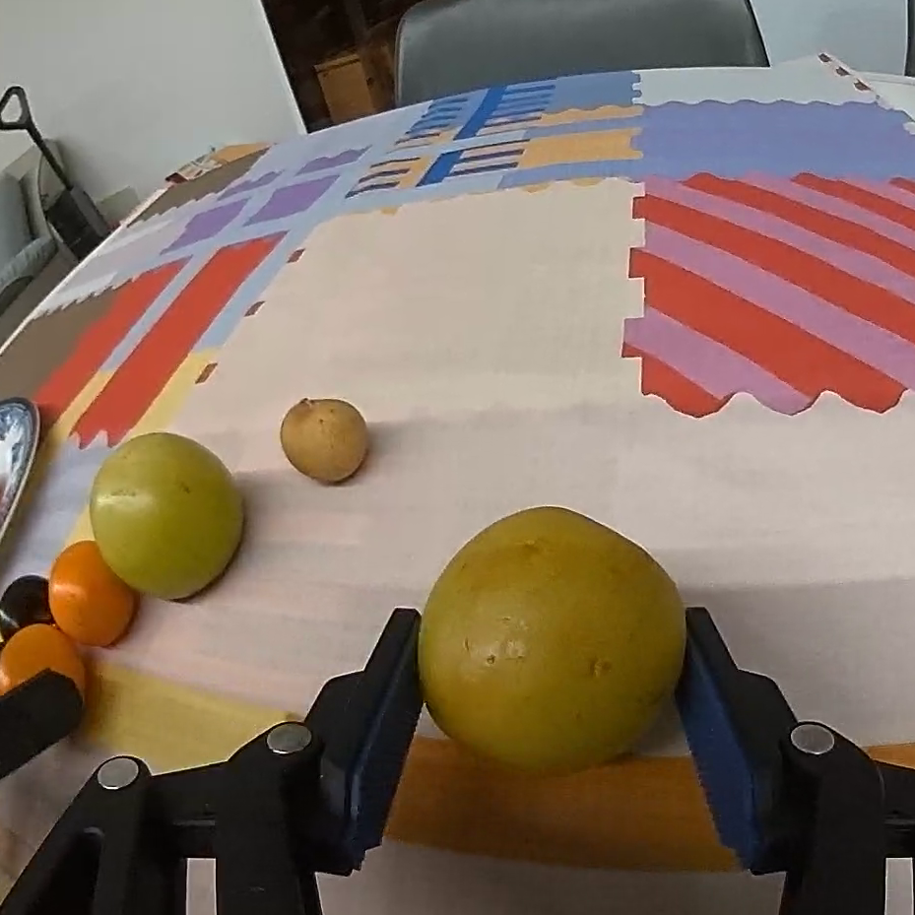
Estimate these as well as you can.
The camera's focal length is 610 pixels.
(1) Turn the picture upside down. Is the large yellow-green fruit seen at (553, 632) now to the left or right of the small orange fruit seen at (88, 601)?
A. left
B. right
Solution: A.
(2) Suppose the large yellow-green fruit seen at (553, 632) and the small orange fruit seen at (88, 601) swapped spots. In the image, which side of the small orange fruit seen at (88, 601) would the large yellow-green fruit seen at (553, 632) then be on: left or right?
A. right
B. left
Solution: B.
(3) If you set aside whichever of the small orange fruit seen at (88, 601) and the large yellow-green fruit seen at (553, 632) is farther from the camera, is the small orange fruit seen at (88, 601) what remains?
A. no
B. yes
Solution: A.
